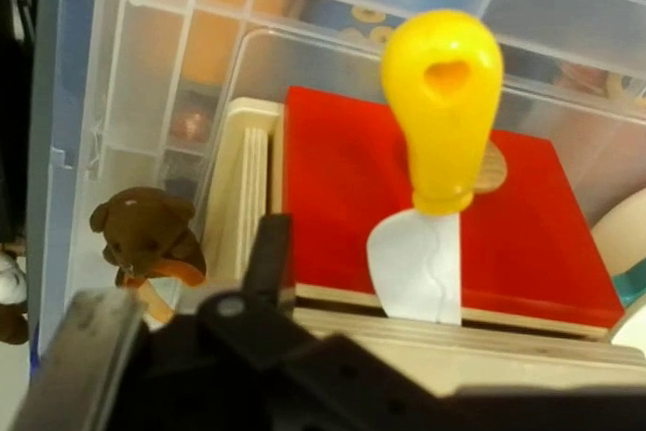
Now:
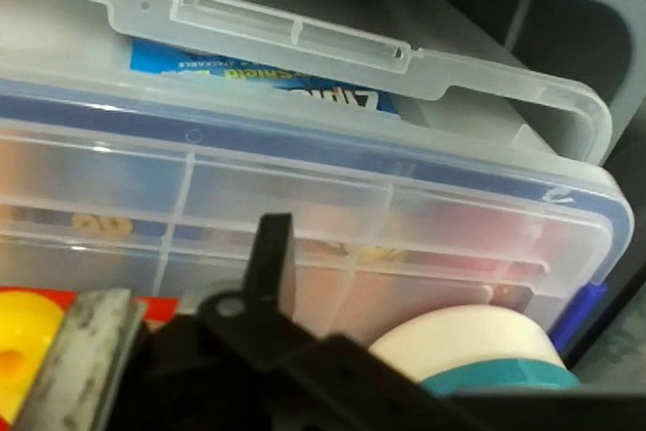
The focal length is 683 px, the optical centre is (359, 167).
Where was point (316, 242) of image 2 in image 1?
[598, 74]
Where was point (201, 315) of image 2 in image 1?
on the gripper
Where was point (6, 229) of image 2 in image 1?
[301, 27]
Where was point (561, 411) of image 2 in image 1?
on the gripper
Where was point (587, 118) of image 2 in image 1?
out of view
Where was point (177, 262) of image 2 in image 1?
hidden
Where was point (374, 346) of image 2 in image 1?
[625, 203]
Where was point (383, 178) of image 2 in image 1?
out of view
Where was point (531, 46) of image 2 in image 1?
out of view
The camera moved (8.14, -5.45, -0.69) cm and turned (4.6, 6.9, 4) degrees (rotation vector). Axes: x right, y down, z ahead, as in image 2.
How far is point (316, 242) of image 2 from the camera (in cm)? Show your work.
Match in image 1: (598, 74)
Lens distortion: small
Corrected for the turn = (598, 74) rotated by (-4.6, -6.9, -4) degrees = (503, 119)
Shift in x = 503 - 316 = 187 px
Pixels from centre = 503 - 359 = 144 px
Depth = (focal length × move right - pixels from centre × move ahead) / shift = (683 × 8.14 - 144 × (-0.69)) / 187 = (5559.62 - (-99.36)) / 187 = 5658.98 / 187 = 30.3 cm
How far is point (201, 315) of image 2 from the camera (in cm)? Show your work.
Match in image 1: it moves with the camera, so can't triangulate
Depth by eye ≈ 11.0 cm
